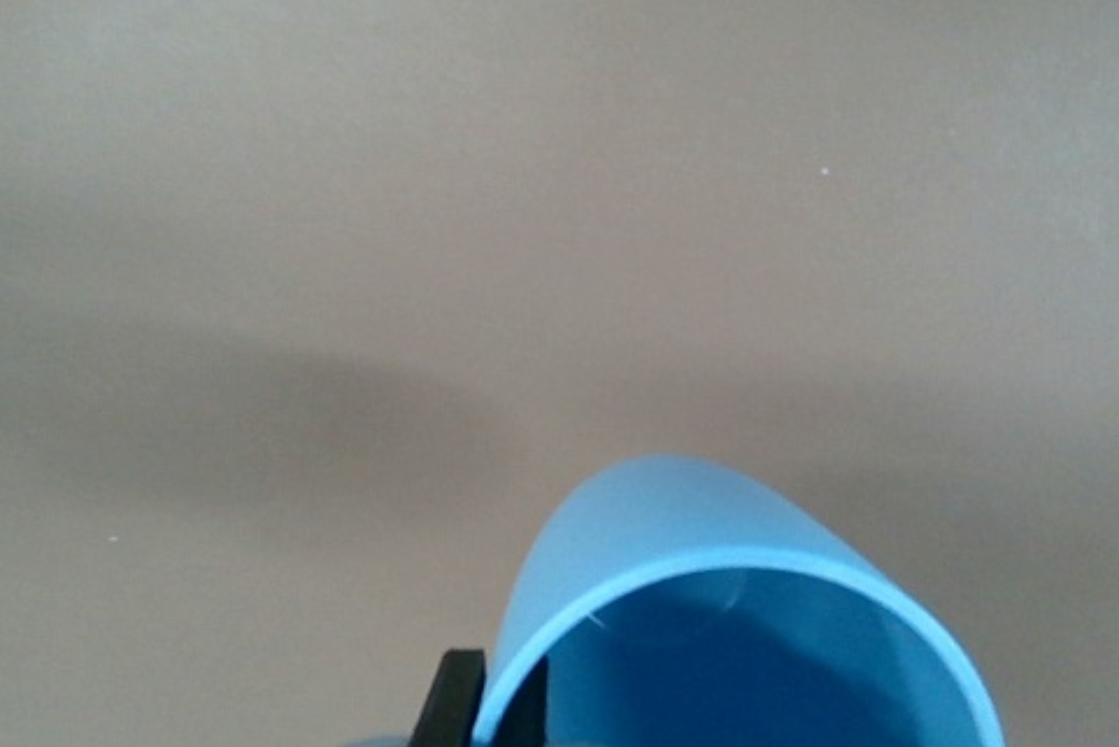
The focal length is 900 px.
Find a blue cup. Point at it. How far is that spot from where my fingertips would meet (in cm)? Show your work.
Where the fingertips would meet: pixel (495, 708), depth ≈ 16.4 cm
Blue cup: pixel (717, 634), depth ≈ 22.8 cm
Ahead = object depth - fingertip depth = 22.8 - 16.4 = 6.4 cm
Right of the fingertips ≈ 5.2 cm
Down from the fingertips ≈ 0.5 cm
Straight-line distance = √(ahead² + right² + down²) = √(6.4² + 5.2² + 0.5²) = 8.3 cm
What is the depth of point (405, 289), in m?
0.363
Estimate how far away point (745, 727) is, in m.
0.192
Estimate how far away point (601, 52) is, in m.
0.338
